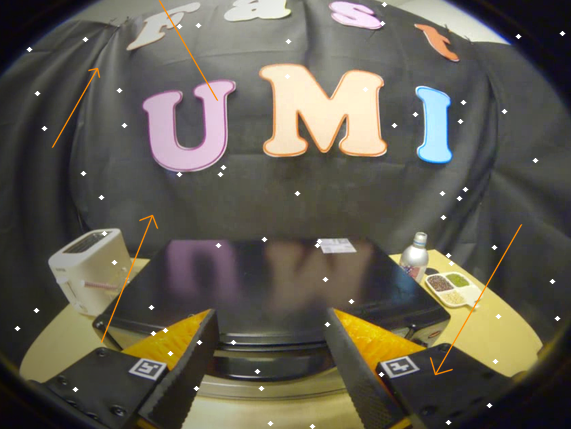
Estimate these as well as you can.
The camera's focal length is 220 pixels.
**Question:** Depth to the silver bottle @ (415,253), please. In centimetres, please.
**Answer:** 38.6 centimetres

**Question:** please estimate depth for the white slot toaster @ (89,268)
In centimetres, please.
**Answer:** 27.9 centimetres

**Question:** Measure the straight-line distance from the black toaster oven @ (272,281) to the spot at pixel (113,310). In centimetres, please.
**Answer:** 16.5 centimetres

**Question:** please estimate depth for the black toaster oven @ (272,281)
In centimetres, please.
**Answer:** 21.3 centimetres

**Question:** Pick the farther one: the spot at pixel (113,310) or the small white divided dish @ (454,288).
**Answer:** the small white divided dish @ (454,288)

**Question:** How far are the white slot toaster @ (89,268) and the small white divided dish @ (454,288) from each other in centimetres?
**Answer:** 79.6 centimetres

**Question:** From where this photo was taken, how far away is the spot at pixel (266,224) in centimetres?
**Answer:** 63.2 centimetres

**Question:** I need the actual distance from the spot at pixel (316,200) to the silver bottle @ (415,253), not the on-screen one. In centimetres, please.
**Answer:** 31.6 centimetres

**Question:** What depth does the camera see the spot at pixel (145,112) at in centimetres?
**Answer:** 51.1 centimetres

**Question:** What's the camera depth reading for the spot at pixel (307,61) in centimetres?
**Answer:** 47.8 centimetres

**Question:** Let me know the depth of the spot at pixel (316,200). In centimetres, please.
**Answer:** 61.4 centimetres

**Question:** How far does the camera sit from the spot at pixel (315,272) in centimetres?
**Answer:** 23.1 centimetres

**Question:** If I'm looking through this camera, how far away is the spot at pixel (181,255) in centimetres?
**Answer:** 26.4 centimetres

